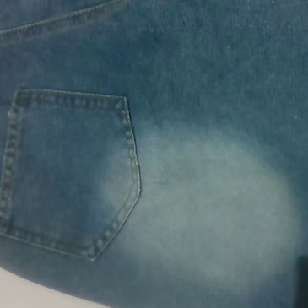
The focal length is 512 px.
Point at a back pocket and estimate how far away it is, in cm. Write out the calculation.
Pixel: (67, 166)
Edges: (59, 252), (83, 93)
Size in the image = sqrt((83 - 59)^2 + (252 - 93)^2) = 161 px
Real size ≈ 12.4 cm
Distance from the camera = focal length * real size / size in the image = 512 * 12.4 / 161 = 39.4 cm
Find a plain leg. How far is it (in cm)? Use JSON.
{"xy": [218, 200], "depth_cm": 33.9}
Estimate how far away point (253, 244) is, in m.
0.325
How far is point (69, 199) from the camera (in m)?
0.397
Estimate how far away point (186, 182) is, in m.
0.352
